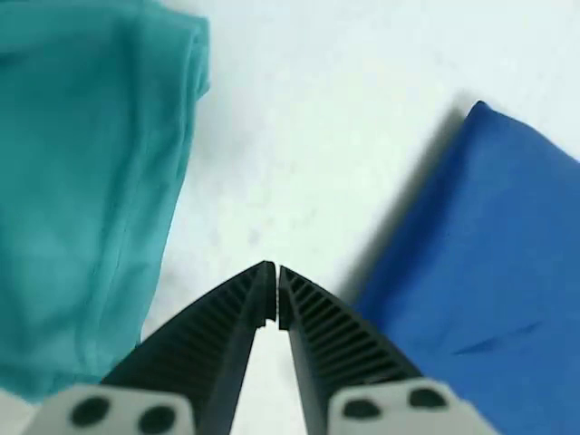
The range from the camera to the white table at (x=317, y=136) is 174mm.
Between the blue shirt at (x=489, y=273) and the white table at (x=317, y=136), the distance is 94mm.
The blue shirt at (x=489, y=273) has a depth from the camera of 176mm.
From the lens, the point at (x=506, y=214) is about 174mm away.
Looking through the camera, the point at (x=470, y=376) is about 184mm away.
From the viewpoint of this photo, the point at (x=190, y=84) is 156mm away.
